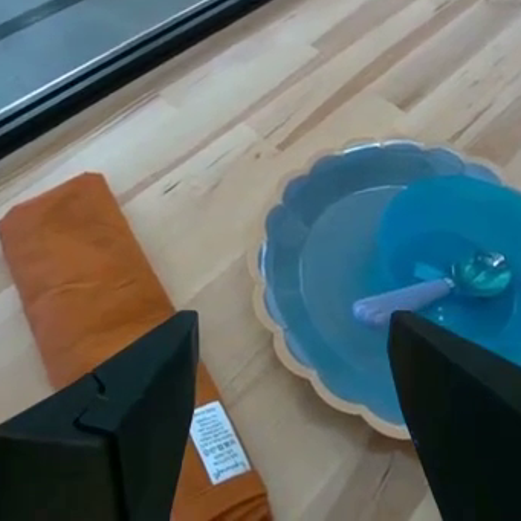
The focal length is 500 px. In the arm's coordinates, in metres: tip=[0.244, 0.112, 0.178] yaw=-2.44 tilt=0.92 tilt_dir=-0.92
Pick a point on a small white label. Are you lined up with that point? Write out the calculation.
Small white label: pixel (213, 431)
Going straight down, the gripper lands at: (257, 467)
Gap right in the picture ≈ -0.023 m
Gap up in the picture ≈ 0.017 m
Picture right, in the arm's axes = (cos(yaw), sin(yaw)) = (cos(-2.44), sin(-2.44)) = (-0.764, -0.645)
Picture up, in the arm's axes = (-sin(yaw), cos(yaw)) = (0.645, -0.764)
Move = gap right × picture right + gap up × picture up = -0.023 × (-0.764, -0.645) + 0.017 × (0.645, -0.764) = (0.029, 0.002) m
Target = tip + move = (0.244, 0.112) + (0.029, 0.002) = (0.273, 0.114) m
Length of the move = √(0.029² + 0.002²) = 0.029 m
Lined up (within 0.02 m)? 0.029 ≥ 0.02, so no
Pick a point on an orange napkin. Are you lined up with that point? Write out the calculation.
Orange napkin: pixel (93, 297)
Going straight down, the gripper lands at: (257, 467)
Gap right in the picture ≈ -0.098 m
Gap up in the picture ≈ 0.093 m
Picture right, in the arm's axes = (cos(yaw), sin(yaw)) = (cos(-2.44), sin(-2.44)) = (-0.764, -0.645)
Picture up, in the arm's axes = (-sin(yaw), cos(yaw)) = (0.645, -0.764)
Move = gap right × picture right + gap up × picture up = -0.098 × (-0.764, -0.645) + 0.093 × (0.645, -0.764) = (0.135, -0.008) m
Target = tip + move = (0.244, 0.112) + (0.135, -0.008) = (0.379, 0.104) m
Length of the move = √(0.135² + (-0.008)²) = 0.135 m
Lined up (within 0.02 m)? 0.135 ≥ 0.02, so no
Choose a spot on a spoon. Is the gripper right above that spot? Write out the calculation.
Spoon: pixel (480, 277)
Going straight down, the gripper lands at: (257, 467)
Gap right in the picture ≈ 0.146 m
Gap up in the picture ≈ 0.117 m
Picture right, in the arm's axes = (cos(yaw), sin(yaw)) = (cos(-2.44), sin(-2.44)) = (-0.764, -0.645)
Picture up, in the arm's axes = (-sin(yaw), cos(yaw)) = (0.645, -0.764)
Move = gap right × picture right + gap up × picture up = 0.146 × (-0.764, -0.645) + 0.117 × (0.645, -0.764) = (-0.036, -0.184) m
Target = tip + move = (0.244, 0.112) + (-0.036, -0.184) = (0.208, -0.072) m
Length of the move = √((-0.036)² + (-0.184)²) = 0.187 m
Lined up (within 0.02 m)? 0.187 ≥ 0.02, so no
